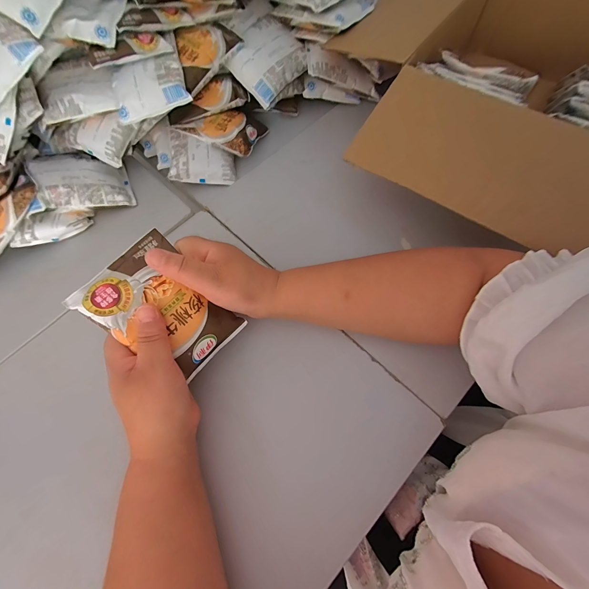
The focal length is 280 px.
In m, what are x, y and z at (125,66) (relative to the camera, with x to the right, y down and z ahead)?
(-0.216, -0.290, 0.357)

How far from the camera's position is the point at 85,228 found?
0.389 m

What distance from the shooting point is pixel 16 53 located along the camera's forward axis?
30.1cm

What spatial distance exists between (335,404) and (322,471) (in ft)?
0.229

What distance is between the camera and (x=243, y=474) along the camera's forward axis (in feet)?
0.919

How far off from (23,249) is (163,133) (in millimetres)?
251

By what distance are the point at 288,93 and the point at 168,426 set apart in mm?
485

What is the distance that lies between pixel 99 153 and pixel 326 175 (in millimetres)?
319

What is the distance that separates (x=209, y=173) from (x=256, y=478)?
39.4 centimetres

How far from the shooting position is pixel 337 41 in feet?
1.282

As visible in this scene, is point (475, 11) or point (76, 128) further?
point (475, 11)

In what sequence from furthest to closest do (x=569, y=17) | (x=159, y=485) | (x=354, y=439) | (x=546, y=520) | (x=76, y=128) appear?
(x=569, y=17) > (x=76, y=128) > (x=354, y=439) > (x=159, y=485) > (x=546, y=520)

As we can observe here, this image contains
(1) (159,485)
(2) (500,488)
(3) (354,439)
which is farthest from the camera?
(3) (354,439)

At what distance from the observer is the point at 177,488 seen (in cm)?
22.6

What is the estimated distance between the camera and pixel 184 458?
0.780 ft

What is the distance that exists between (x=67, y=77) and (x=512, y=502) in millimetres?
621

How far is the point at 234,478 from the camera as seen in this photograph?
275 millimetres

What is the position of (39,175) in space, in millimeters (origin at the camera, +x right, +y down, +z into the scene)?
(-329, -154, 362)

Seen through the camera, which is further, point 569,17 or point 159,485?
point 569,17

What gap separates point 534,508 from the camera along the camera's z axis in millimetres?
165

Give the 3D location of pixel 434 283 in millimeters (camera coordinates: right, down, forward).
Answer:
(127, -10, 254)

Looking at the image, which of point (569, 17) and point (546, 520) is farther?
point (569, 17)

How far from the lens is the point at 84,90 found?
0.358 metres
